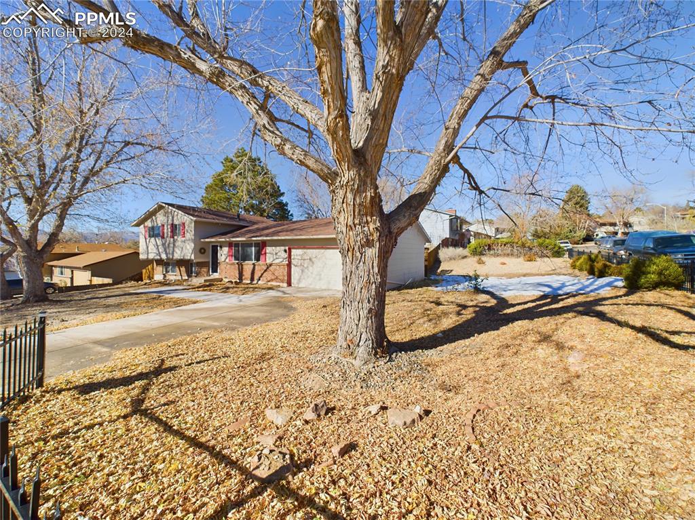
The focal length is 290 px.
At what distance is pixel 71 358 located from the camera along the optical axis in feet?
16.0

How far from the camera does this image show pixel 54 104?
460 cm

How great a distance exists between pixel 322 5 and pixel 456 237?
33507 millimetres

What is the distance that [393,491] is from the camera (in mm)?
2033

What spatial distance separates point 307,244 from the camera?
15078 millimetres

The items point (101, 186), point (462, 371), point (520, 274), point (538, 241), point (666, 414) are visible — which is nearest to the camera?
point (666, 414)

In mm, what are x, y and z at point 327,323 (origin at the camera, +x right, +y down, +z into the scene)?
(-460, 1449, 6703)

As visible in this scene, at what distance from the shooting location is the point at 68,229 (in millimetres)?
13305

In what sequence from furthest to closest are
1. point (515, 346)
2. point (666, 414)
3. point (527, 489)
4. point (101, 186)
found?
point (101, 186)
point (515, 346)
point (666, 414)
point (527, 489)

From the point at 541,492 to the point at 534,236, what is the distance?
28.2 meters

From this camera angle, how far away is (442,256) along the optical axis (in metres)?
23.7

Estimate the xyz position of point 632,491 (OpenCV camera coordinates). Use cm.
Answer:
(195, 158, 199)

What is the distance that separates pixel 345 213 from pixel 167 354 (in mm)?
3841

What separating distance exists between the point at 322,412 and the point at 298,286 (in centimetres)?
1245

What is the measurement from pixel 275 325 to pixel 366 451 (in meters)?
4.82

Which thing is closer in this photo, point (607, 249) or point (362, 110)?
point (362, 110)

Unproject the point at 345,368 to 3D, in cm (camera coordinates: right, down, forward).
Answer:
(-3, 146, 393)

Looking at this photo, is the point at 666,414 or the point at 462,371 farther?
the point at 462,371

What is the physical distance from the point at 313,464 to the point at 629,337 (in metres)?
5.28

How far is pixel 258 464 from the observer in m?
2.28

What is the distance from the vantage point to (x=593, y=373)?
12.1ft

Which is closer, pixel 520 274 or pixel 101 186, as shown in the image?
pixel 101 186

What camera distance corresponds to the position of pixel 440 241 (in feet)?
91.8
